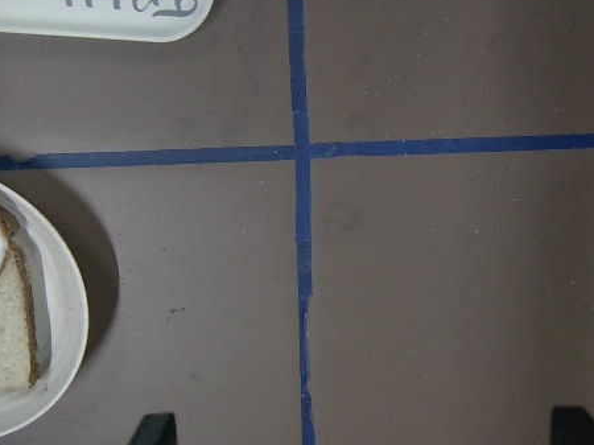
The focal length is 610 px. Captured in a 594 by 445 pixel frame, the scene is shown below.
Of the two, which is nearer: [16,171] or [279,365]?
[16,171]

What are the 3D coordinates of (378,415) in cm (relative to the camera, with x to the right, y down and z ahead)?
(6.0, 14.2, 45.6)

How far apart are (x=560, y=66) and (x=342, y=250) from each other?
0.18m

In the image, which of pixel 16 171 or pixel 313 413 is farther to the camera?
pixel 313 413

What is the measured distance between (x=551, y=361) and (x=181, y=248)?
276 millimetres

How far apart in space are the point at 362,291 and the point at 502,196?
11.5 centimetres

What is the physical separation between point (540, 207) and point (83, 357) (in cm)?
33.5

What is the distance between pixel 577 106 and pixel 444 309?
0.536 ft

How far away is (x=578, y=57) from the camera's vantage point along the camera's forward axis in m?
0.39

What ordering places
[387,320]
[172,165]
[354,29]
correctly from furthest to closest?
[387,320], [172,165], [354,29]

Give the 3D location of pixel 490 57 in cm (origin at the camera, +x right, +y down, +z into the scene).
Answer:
(12.3, -10.5, 38.5)

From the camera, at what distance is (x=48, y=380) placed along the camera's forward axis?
17.01 inches

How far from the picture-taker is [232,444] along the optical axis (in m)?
0.46

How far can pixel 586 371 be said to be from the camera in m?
0.45

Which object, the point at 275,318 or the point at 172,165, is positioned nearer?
the point at 172,165

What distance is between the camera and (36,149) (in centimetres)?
40.4

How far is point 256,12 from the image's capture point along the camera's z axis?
379mm

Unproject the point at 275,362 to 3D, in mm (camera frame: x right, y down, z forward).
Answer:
(-16, 100, 445)

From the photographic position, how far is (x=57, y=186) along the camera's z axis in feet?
1.35

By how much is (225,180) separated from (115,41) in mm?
110

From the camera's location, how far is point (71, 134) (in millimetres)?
401

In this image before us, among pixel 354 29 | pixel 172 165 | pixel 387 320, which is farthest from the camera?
pixel 387 320

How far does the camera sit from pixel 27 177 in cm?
40.9
